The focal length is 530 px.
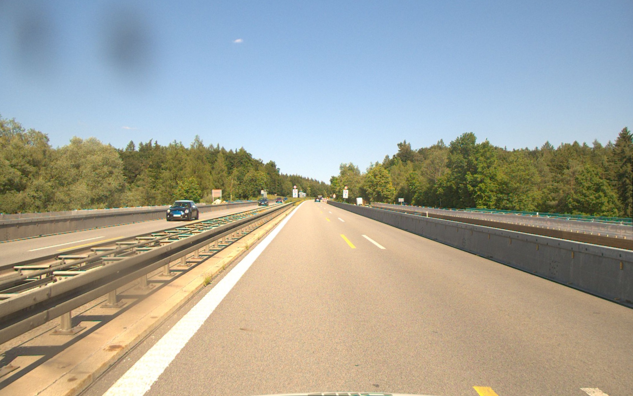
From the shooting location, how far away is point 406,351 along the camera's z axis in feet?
17.2

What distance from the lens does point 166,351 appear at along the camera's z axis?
514 cm

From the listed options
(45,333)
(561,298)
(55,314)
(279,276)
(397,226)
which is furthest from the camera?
(397,226)

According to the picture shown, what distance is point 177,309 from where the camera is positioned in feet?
22.6

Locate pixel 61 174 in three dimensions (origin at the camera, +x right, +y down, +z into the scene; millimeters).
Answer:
(-29195, -2178, 59655)

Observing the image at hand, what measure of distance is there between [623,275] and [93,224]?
25.8 m

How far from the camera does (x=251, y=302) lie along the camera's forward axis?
7.48 meters

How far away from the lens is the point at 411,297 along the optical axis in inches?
320

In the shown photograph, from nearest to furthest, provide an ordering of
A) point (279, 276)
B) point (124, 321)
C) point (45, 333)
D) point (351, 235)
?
point (45, 333) → point (124, 321) → point (279, 276) → point (351, 235)

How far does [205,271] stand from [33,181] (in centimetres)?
5923

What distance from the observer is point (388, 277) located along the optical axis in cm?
1008

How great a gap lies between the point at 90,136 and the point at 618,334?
66.4m

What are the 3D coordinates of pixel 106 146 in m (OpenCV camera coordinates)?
(-25.40, -5.43, 62.89)

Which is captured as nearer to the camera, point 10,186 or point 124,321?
point 124,321

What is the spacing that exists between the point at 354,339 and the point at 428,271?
18.6ft

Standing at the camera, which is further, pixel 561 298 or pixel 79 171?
pixel 79 171

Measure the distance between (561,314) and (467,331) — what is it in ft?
5.91

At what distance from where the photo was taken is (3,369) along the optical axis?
425cm

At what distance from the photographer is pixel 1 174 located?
56.8 meters

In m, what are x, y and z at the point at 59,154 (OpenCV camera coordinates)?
(-29.90, -4.37, 60.60)

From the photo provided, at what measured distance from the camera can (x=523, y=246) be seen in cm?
1198

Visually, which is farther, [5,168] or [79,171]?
[79,171]

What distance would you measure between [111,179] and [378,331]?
193 ft
